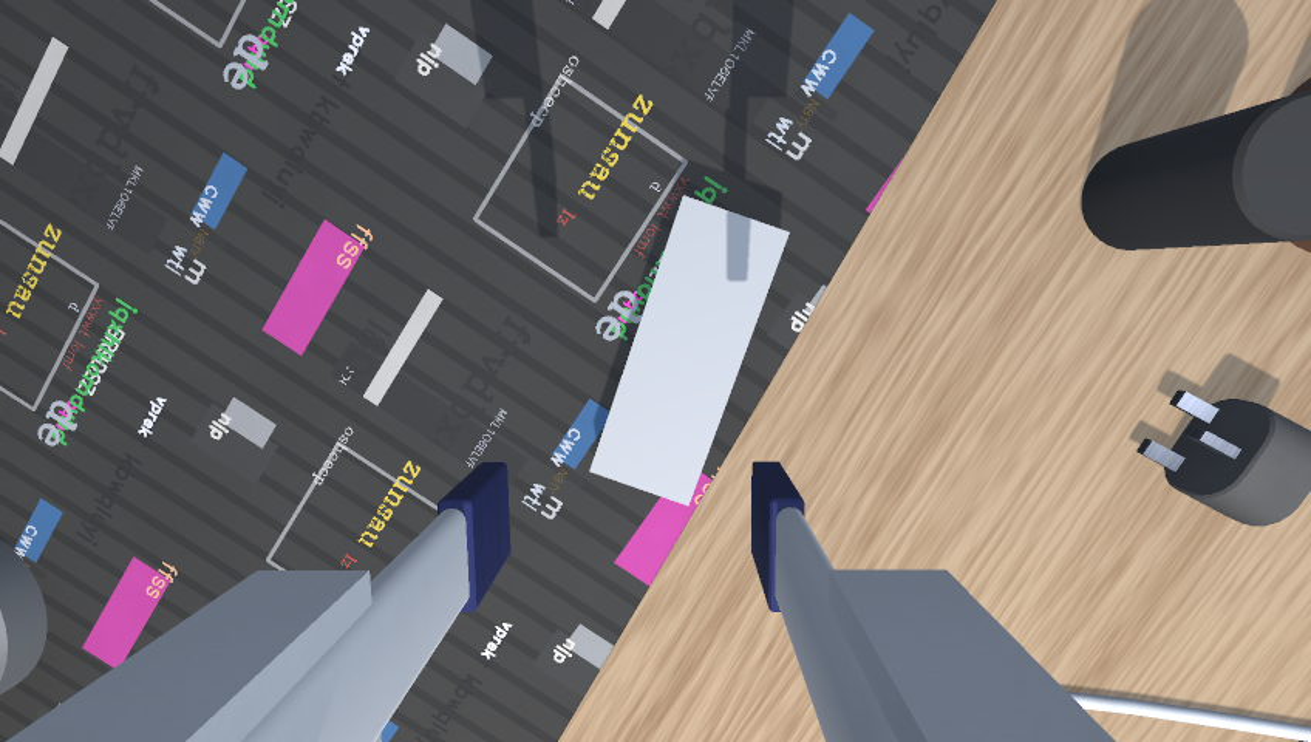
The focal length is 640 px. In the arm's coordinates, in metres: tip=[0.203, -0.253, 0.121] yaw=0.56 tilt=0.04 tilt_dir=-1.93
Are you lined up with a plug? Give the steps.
Plug: at (1240, 461)
Where the gripper would land: (652, 419)
Gap right in the image ≈ 0.210 m
Gap up in the image ≈ -0.014 m
Image right, in the arm's axes = (cos(yaw), sin(yaw)) = (cos(0.56), sin(0.56)) = (0.847, 0.531)
Image up, in the arm's axes = (-sin(yaw), cos(yaw)) = (-0.531, 0.847)
Move = gap right * image right + gap up * image up = 0.210 * (0.847, 0.531) + (-0.014) * (-0.531, 0.847) = (0.185, 0.100) m
New position = tip + move = (0.203, -0.253) + (0.185, 0.100) = (0.388, -0.153) m
Length of the move = sqrt(0.185^2 + 0.100^2) = 0.210 m
Lined up (within 0.02 m)? 0.210 >= 0.02, so no
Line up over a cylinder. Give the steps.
Cylinder: at (1208, 183)
Where the gripper would land: (652, 419)
Gap right in the image ≈ 0.164 m
Gap up in the image ≈ 0.079 m
Image right, in the arm's axes = (cos(yaw), sin(yaw)) = (cos(0.56), sin(0.56)) = (0.847, 0.531)
Image up, in the arm's axes = (-sin(yaw), cos(yaw)) = (-0.531, 0.847)
Move = gap right * image right + gap up * image up = 0.164 * (0.847, 0.531) + 0.079 * (-0.531, 0.847) = (0.097, 0.154) m
New position = tip + move = (0.203, -0.253) + (0.097, 0.154) = (0.300, -0.099) m
Length of the move = sqrt(0.097^2 + 0.154^2) = 0.182 m
Already lined up (within 0.02 m)? 0.182 >= 0.02, so no
